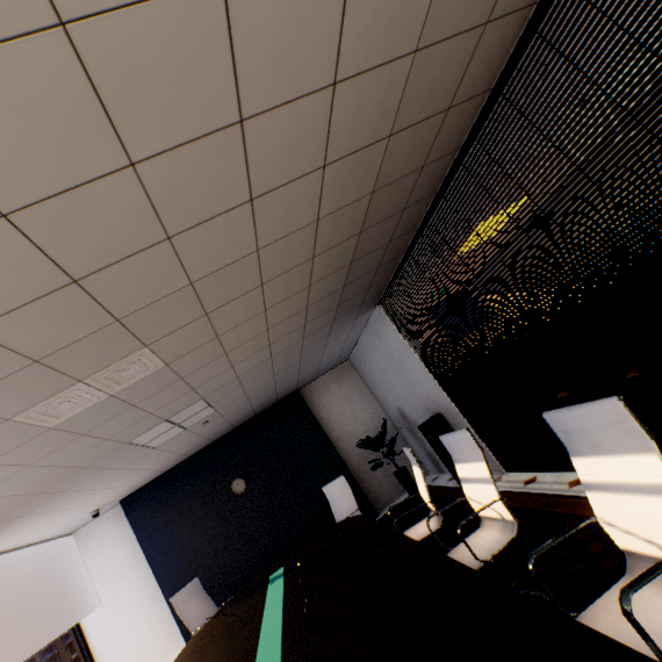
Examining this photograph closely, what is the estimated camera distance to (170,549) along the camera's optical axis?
6.63 m

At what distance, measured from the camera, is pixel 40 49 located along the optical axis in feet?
3.46

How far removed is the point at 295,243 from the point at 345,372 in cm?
592

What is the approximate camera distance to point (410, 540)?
274 centimetres

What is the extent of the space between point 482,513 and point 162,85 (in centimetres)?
341

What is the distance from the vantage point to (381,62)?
1.86 meters

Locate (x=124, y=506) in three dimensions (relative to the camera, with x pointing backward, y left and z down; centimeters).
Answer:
(-680, 391, 334)

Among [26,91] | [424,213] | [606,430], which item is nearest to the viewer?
[26,91]

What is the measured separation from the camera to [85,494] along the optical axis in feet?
16.7

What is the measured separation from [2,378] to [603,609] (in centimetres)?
323

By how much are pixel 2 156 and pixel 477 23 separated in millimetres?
2294

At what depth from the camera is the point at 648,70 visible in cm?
198

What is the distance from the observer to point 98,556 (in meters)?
6.62

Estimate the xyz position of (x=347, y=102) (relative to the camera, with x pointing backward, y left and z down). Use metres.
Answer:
(-1.95, -0.08, -1.17)

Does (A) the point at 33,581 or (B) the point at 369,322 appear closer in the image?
(B) the point at 369,322

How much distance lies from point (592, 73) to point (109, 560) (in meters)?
9.13

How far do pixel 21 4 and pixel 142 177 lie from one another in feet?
2.11

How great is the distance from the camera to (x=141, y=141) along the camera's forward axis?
4.75 ft

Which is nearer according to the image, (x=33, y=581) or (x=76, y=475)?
(x=76, y=475)

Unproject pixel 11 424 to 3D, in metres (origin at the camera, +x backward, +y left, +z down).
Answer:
(-2.52, 2.25, 0.66)

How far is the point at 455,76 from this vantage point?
231cm

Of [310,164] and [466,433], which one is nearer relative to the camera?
[310,164]

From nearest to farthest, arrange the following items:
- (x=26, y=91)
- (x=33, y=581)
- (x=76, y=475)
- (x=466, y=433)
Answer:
(x=26, y=91) < (x=466, y=433) < (x=76, y=475) < (x=33, y=581)
